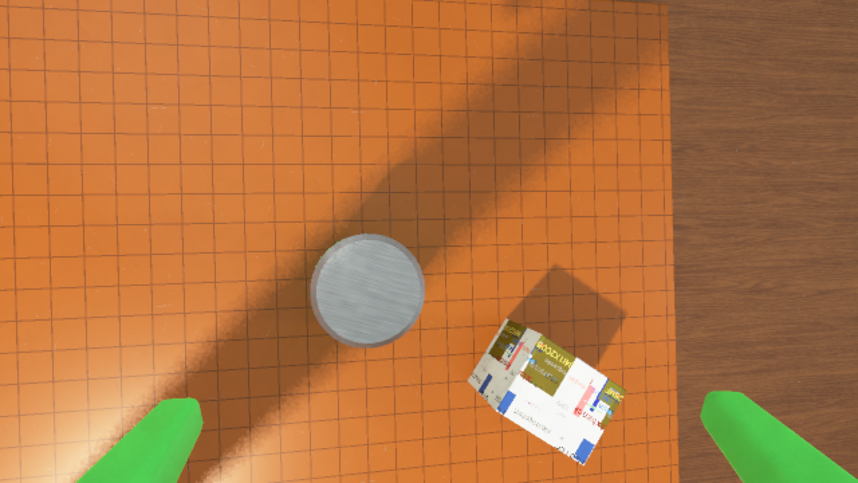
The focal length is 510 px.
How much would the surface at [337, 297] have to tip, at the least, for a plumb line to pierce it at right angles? about 0°
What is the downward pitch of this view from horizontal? about 80°
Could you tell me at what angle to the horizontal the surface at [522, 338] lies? about 90°
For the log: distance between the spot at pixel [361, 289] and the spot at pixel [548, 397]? about 0.165 m
